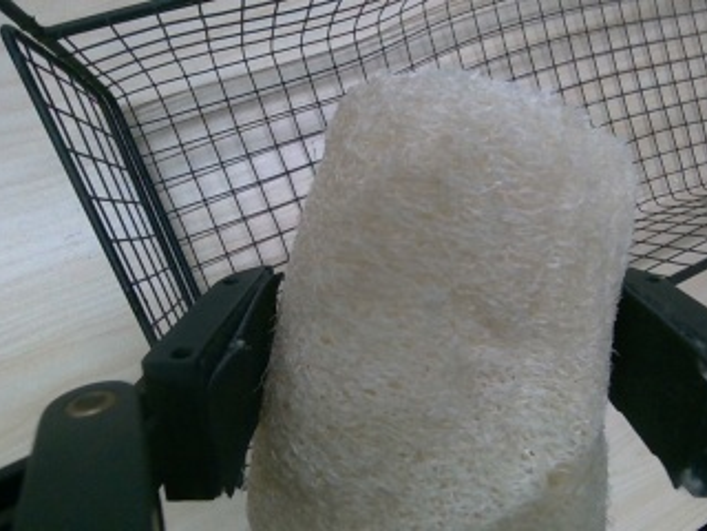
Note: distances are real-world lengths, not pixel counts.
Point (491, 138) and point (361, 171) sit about 0.8 in from each other.
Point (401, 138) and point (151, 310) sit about 6.9 in from each other.
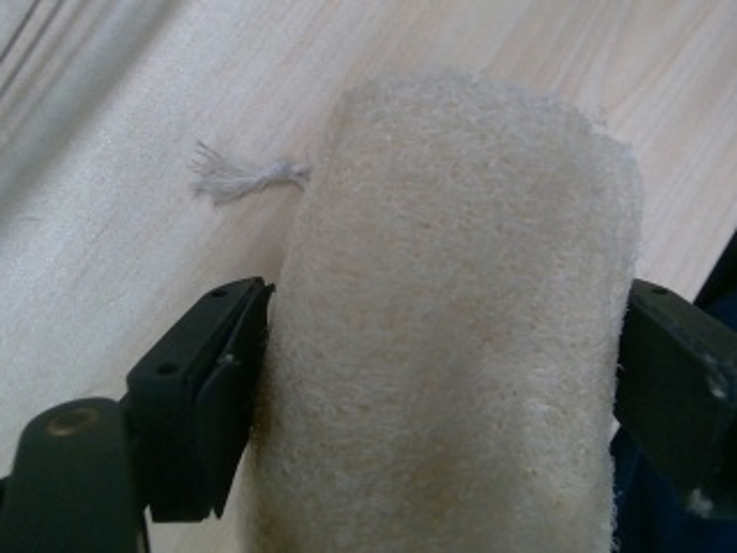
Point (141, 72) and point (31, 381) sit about 3.1 in from each other.
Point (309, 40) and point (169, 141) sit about 1.7 in from each other.
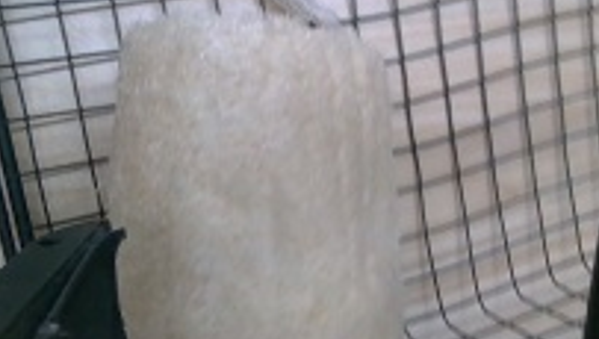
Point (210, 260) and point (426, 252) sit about 3.8 in from each other.
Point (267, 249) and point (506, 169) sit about 4.4 in from each other.
